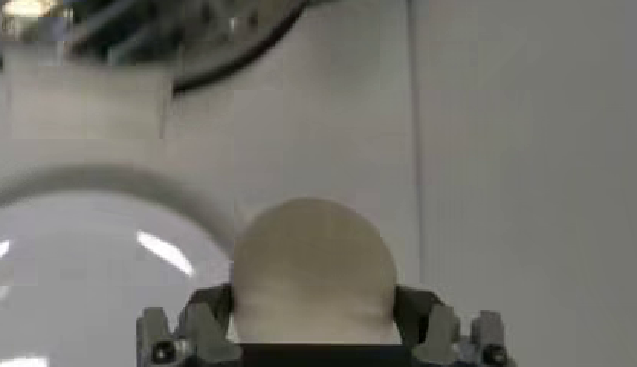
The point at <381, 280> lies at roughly 21 cm from the camera.
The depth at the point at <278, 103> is 49 cm.
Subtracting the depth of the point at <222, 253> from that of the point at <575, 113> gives -9 cm.
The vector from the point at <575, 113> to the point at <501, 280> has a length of 15 cm.
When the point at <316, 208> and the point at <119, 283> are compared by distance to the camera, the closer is the point at <316, 208>.
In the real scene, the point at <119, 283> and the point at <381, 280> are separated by 30 cm, point to point.
